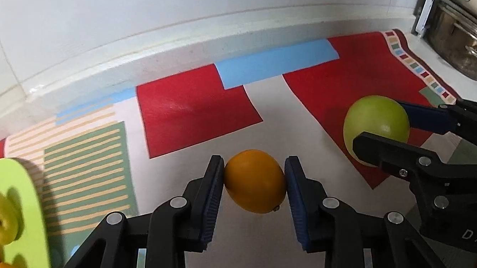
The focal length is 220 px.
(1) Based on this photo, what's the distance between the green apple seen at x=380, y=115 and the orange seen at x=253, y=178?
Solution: 3.5 inches
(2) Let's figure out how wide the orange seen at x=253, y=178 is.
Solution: 1.2 inches
